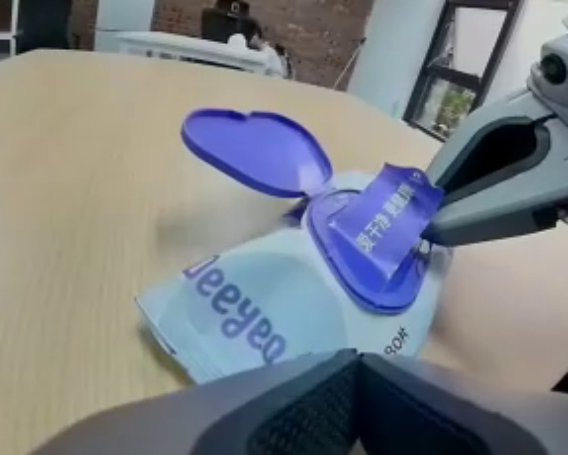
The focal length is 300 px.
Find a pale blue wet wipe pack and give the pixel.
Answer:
(242, 311)

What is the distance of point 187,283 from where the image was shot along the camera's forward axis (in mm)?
146

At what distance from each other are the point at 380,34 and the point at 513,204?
4.187 meters

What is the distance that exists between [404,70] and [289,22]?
1.642 metres

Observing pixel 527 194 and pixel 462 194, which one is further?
pixel 462 194

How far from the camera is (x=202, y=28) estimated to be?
2.511 metres

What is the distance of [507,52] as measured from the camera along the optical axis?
1.969 meters

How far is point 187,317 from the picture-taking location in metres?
0.138

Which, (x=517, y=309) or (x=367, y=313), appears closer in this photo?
(x=367, y=313)

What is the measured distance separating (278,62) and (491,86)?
7.501ft

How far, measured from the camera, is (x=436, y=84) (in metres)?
2.975

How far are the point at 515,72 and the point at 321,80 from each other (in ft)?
8.707

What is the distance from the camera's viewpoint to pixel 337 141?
0.485 meters

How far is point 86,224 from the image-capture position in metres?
0.210

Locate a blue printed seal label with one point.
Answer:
[386,220]

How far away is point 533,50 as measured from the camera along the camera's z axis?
1730mm

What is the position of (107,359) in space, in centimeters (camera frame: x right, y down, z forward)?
(-8.8, 6.4, 13.7)

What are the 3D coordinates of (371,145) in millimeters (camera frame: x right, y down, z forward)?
(156, -151, 514)

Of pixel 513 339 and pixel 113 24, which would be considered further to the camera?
pixel 113 24
